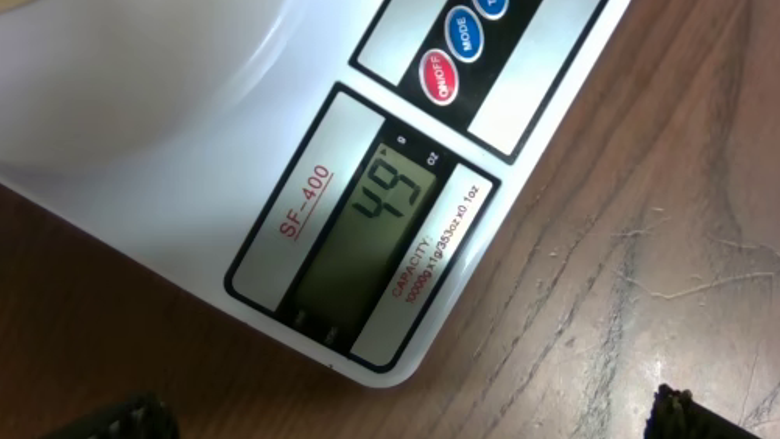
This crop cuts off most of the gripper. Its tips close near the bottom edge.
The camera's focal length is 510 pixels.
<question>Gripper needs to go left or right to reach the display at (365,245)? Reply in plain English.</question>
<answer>Compared with the jaws, the display at (365,245) is off to the left.</answer>
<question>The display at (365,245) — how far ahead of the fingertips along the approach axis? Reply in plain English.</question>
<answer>The fingertips would draw level with the display at (365,245) after a forward move of 6.3 cm.</answer>
